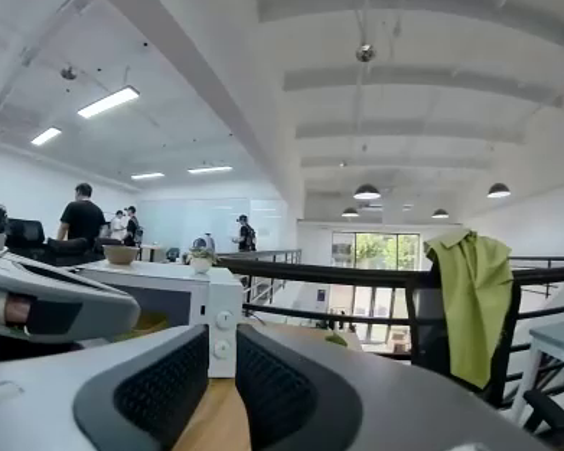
Is the spot at x=38, y=128 or the spot at x=408, y=247 the nearer one? The spot at x=38, y=128, it seems.
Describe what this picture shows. A gripper's view of a bright, white-walled office with a dark railing, a white appliance with round knobs, a green garment hung over a chair, and a few people in the background.
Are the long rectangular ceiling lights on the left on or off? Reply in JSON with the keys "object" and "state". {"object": "long rectangular ceiling lights", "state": "on"}
camera to the microwave at pixel x=188, y=288 distance pls About 0.47 m from the camera.
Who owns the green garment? The photo doesn't show who owns it, so I can't tell.
From the camera's point of view, is the spot at x=309, y=294 more than 5 m away? yep
What distance is the spot at x=342, y=185 from the camera at? 6.58 m from the camera.
